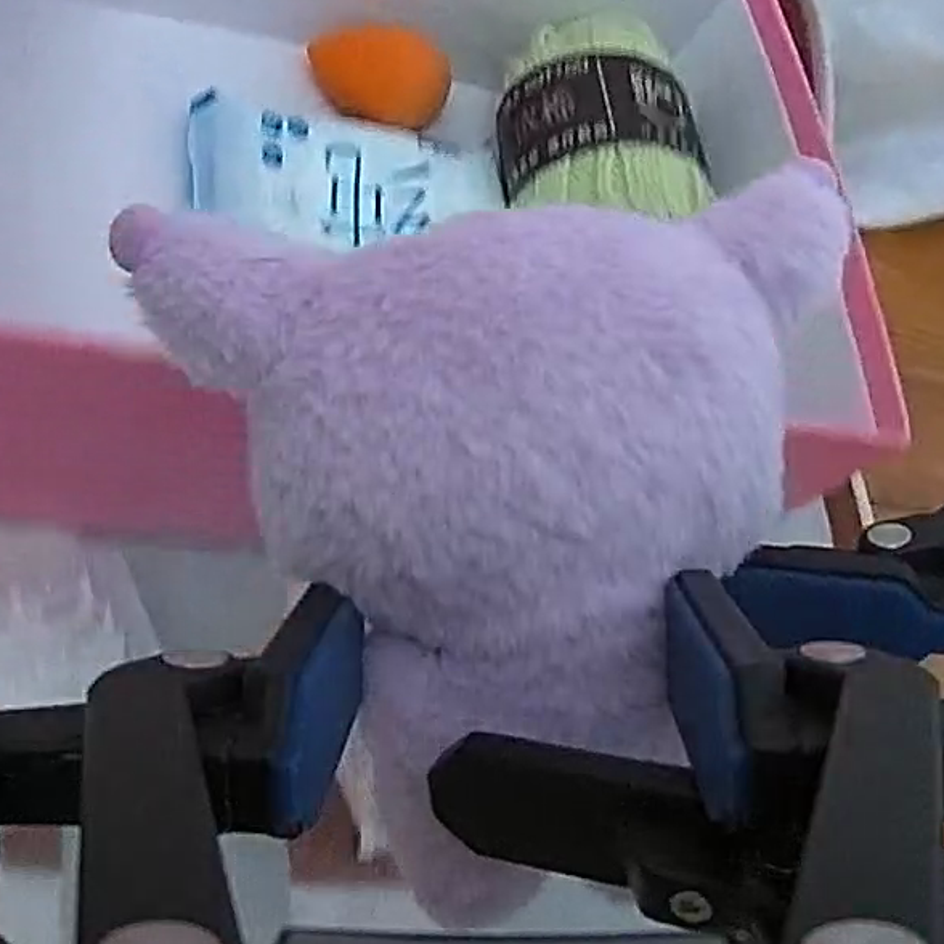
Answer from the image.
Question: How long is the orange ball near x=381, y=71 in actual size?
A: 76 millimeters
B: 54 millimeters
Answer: B: 54 millimeters

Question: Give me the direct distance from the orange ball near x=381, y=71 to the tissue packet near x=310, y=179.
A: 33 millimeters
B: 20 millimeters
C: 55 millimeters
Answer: C: 55 millimeters

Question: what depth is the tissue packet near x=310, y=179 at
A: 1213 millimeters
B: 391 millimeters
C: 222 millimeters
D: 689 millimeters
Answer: B: 391 millimeters

